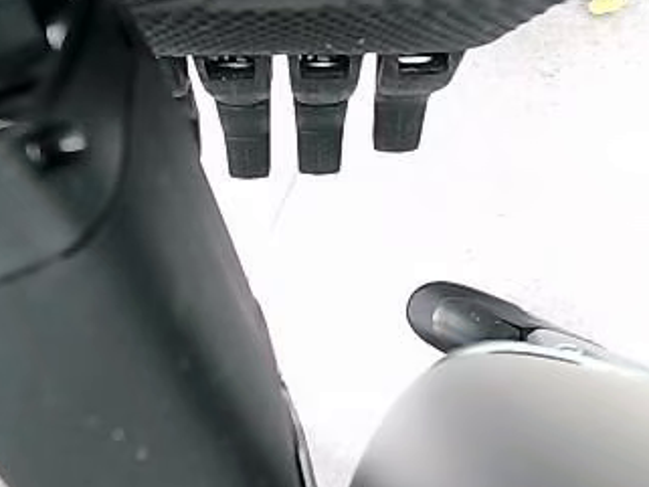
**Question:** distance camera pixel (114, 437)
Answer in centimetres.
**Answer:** Roughly 7.4 centimetres from the viewpoint.

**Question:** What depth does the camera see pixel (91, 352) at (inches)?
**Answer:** The depth is 2.6 inches.

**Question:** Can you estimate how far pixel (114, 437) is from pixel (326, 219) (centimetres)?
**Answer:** About 53.7 centimetres apart.

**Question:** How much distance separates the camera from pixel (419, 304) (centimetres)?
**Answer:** Roughly 59.1 centimetres from the viewpoint.

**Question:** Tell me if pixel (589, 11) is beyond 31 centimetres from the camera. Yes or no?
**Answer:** Yes.

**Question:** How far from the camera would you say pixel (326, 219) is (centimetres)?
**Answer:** I'd estimate 60.8 centimetres.

